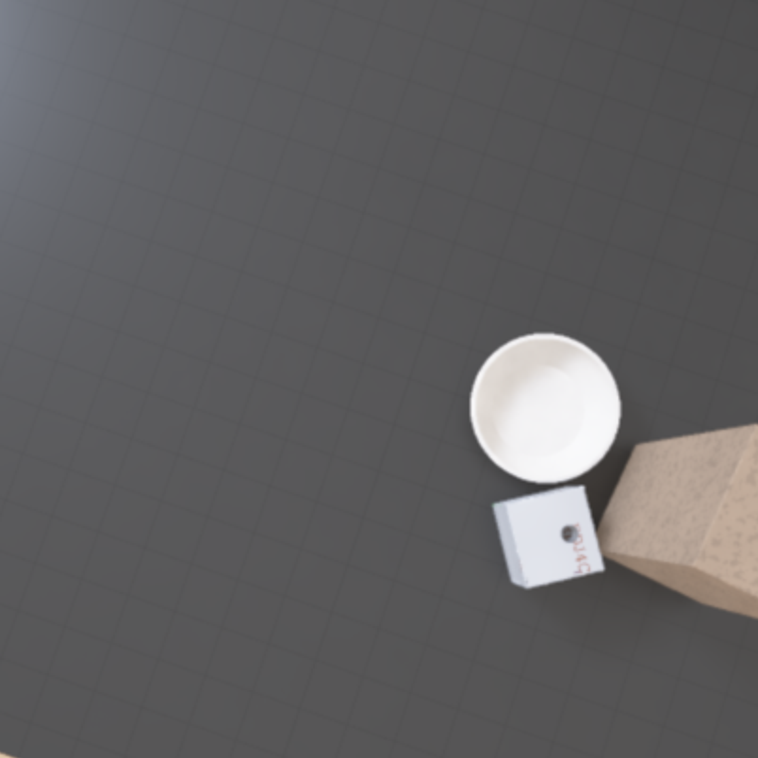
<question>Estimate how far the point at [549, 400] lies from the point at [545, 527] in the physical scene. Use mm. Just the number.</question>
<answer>116</answer>
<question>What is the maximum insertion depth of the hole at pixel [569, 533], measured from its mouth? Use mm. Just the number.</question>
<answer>21</answer>
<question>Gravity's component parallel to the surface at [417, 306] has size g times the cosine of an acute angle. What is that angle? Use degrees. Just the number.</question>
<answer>90</answer>
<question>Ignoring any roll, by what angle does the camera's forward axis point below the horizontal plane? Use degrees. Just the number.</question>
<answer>83</answer>
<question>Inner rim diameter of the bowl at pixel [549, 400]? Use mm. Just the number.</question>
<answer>107</answer>
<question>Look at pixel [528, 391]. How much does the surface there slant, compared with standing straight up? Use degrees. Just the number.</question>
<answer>90</answer>
